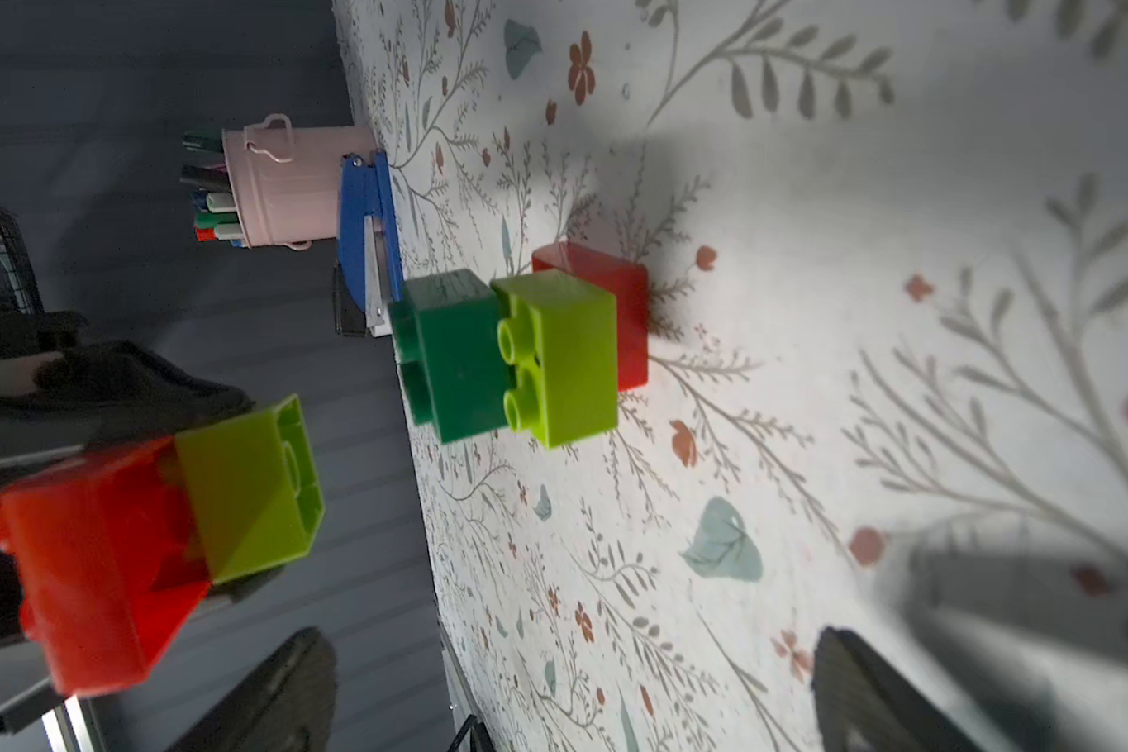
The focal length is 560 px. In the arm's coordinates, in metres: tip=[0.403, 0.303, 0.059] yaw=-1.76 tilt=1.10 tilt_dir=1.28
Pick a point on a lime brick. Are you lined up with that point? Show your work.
Lime brick: pixel (249, 489)
Spot straight below the gripper: (793, 565)
Gap right in the picture ~ -0.057 m
Gap up in the picture ~ 0.012 m
Picture right, in the arm's axes = (cos(yaw), sin(yaw)) = (cos(-1.76), sin(-1.76)) = (-0.188, -0.982)
Picture up, in the arm's axes = (-sin(yaw), cos(yaw)) = (0.982, -0.188)
Move = gap right * picture right + gap up * picture up = -0.057 * (-0.188, -0.982) + 0.012 * (0.982, -0.188) = (0.022, 0.054) m
Goal = tip + move = (0.403, 0.303) + (0.022, 0.054) = (0.425, 0.357) m
Length of the move = sqrt(0.022**2 + 0.054**2) = 0.058 m
Lined up (within 0.02 m)? 0.058 >= 0.02, so no
